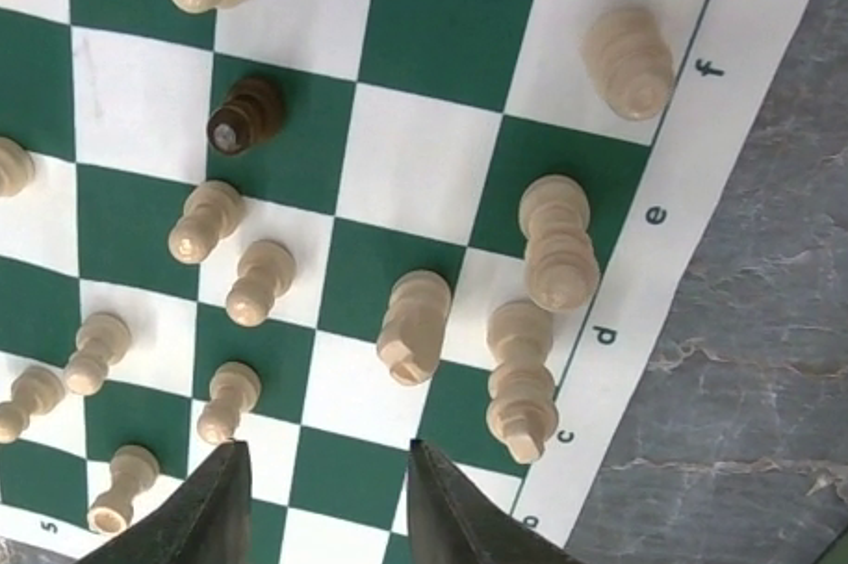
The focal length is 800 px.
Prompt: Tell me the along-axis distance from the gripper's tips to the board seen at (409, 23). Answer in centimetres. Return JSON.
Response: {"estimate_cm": 10.2}

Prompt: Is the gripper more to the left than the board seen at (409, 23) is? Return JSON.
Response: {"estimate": true}

